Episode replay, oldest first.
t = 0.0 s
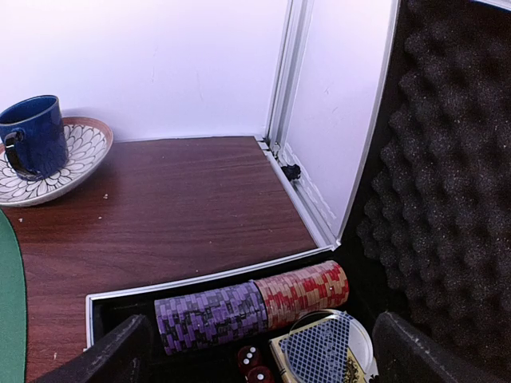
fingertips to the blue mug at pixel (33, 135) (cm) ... 31.1
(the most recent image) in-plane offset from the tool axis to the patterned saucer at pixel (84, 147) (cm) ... 25.4 to the left / 0.9 up
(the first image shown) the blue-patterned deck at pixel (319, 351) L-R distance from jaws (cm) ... 3.8 to the right
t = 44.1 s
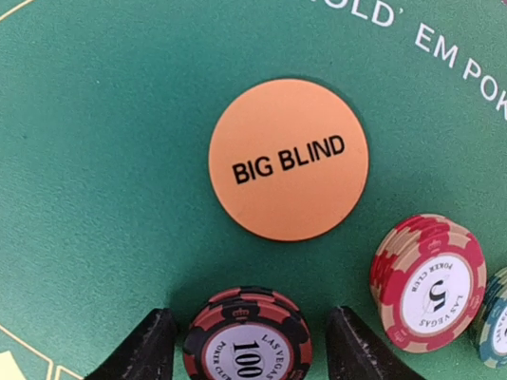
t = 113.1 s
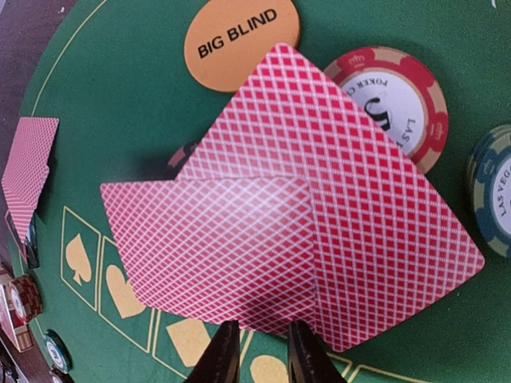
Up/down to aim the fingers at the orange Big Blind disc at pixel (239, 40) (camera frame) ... up
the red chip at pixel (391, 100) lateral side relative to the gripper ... right
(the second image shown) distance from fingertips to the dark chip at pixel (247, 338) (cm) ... 1.0
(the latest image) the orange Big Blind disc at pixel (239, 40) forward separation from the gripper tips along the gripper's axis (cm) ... 4.4
